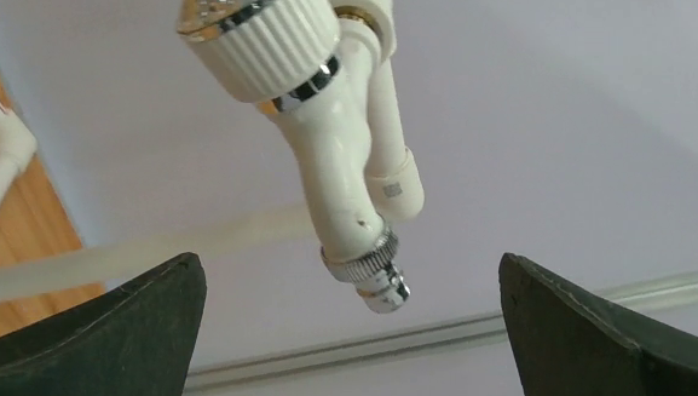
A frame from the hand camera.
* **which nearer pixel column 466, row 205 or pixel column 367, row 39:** pixel column 367, row 39
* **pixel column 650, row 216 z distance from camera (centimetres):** 64.4
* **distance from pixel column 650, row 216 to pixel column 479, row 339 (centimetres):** 26.6
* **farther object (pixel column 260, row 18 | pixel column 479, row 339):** pixel column 479, row 339
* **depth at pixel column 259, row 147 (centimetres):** 60.8
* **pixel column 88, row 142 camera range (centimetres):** 60.5
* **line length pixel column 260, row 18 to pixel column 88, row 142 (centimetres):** 55.4
